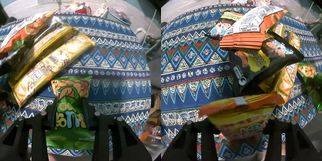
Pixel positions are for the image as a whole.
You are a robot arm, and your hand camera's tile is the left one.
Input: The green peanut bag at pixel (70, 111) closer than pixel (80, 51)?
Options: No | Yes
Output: Yes
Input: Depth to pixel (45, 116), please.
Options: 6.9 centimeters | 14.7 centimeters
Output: 6.9 centimeters
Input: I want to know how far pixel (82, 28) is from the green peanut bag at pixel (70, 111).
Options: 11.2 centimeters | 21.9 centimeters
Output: 21.9 centimeters
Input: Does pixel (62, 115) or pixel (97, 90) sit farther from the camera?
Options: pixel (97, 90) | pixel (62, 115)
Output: pixel (97, 90)
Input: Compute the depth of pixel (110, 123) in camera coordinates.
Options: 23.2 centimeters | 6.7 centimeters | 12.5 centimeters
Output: 6.7 centimeters
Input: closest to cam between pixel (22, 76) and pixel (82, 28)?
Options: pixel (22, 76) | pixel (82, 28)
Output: pixel (22, 76)
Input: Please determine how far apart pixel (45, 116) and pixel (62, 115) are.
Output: 2.1 centimeters
